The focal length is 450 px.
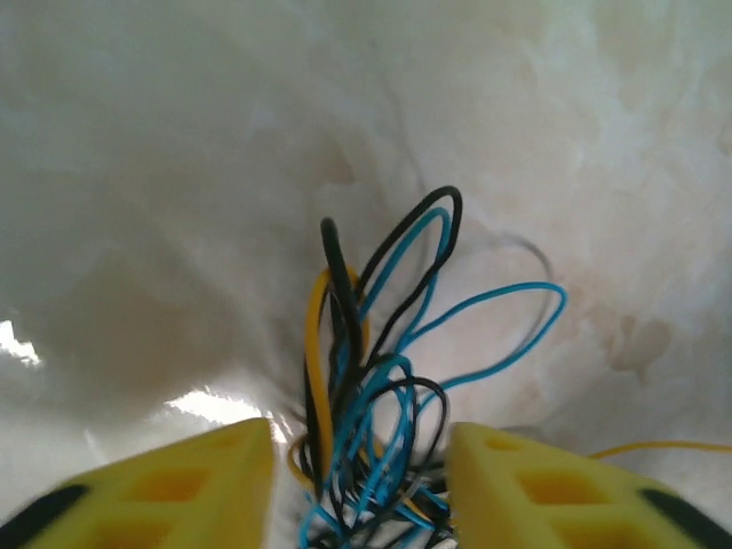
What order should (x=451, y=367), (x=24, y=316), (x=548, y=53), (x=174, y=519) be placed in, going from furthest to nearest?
(x=451, y=367) → (x=548, y=53) → (x=24, y=316) → (x=174, y=519)

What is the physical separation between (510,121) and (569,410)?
0.11m

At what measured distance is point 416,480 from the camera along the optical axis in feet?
0.45

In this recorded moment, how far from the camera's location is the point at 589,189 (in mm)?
134

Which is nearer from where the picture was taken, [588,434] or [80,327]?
[80,327]

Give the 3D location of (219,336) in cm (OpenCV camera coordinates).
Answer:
(-3.1, 1.3, 10.0)

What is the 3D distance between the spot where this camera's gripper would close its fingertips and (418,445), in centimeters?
5.2

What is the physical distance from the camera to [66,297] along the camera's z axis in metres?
0.09

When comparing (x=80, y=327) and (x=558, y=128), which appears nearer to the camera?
(x=80, y=327)

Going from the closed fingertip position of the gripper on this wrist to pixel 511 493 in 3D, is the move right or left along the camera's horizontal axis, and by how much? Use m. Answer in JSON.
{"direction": "right", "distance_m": 0.022}

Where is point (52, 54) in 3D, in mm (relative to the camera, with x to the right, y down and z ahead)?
(-50, -36, 72)

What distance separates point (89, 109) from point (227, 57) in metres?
0.03

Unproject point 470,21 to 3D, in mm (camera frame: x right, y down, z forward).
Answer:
(25, -58, 100)

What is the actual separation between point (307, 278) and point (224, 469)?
4.6 centimetres

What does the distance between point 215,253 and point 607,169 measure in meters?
0.12

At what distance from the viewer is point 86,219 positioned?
0.268 ft

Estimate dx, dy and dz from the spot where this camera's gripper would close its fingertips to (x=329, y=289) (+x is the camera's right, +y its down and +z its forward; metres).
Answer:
(-0.007, -0.032, 0.012)

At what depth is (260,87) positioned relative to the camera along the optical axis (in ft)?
0.28

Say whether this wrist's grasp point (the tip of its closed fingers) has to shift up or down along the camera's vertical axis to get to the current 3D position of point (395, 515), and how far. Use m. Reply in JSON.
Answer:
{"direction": "down", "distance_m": 0.040}

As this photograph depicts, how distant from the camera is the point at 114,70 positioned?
0.08 metres

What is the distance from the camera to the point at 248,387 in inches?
4.23

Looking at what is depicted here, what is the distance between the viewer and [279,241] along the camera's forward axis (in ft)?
0.32

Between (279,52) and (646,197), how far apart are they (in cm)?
12.6

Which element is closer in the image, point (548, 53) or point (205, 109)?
point (205, 109)

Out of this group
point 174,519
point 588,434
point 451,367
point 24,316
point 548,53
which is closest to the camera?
point 174,519

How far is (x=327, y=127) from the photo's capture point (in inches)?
3.73

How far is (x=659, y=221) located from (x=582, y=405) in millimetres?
73
